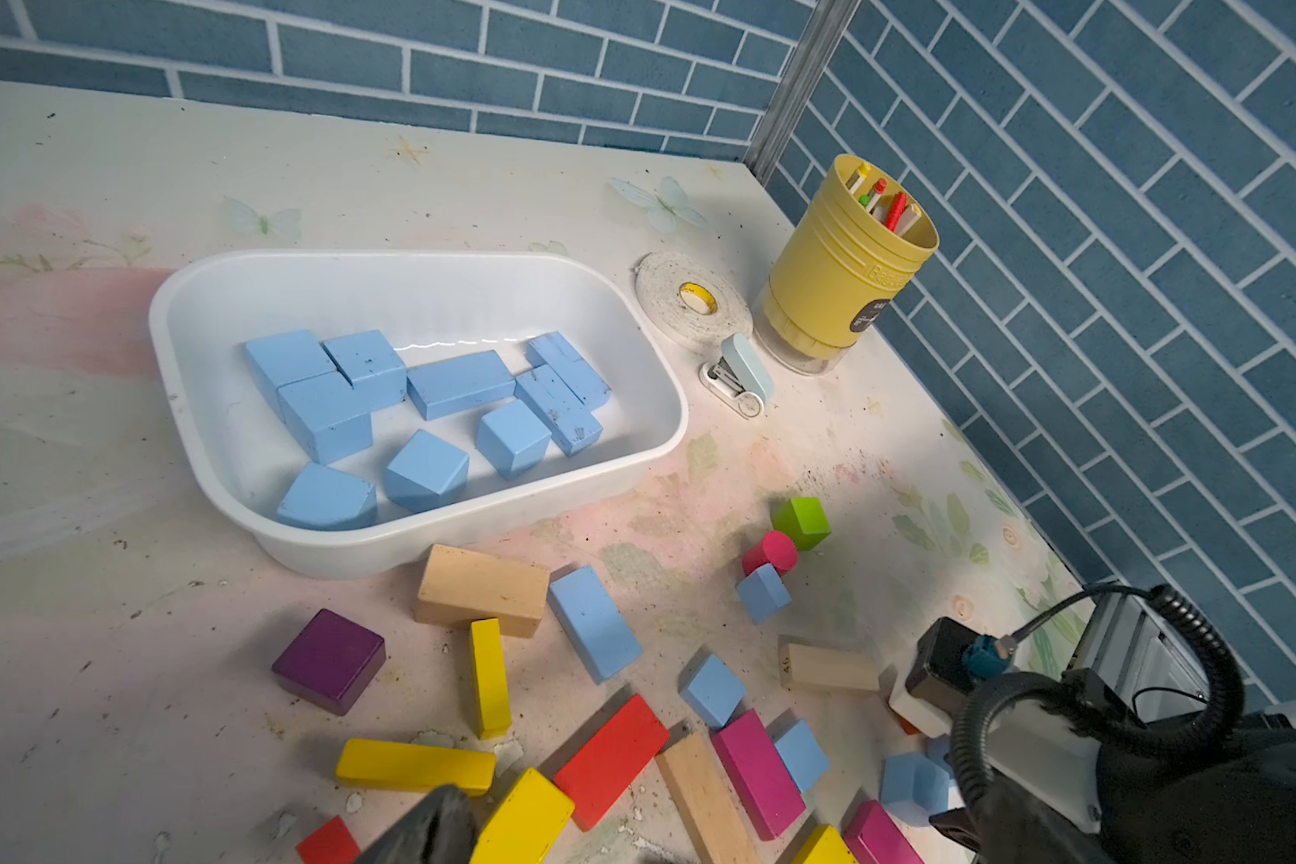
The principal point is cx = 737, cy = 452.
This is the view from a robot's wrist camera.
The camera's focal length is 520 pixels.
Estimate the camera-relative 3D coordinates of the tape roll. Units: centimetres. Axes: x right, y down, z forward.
(-3.3, -17.4, 51.3)
